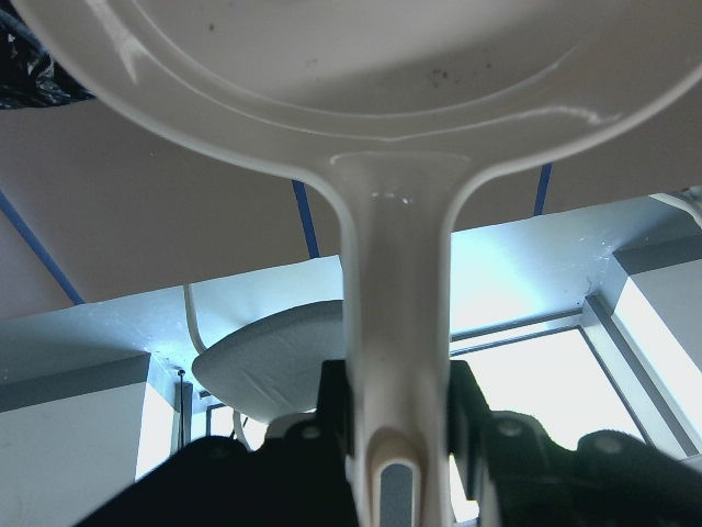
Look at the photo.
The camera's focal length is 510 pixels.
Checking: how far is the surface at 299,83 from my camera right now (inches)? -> 7.3 inches
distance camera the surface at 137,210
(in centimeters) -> 44.9 centimeters
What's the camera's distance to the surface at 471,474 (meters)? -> 0.122 meters
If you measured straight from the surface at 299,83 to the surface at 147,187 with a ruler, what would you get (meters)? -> 0.295 meters
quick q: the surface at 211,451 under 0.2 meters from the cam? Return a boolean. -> true
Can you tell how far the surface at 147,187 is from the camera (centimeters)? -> 43.5 centimeters
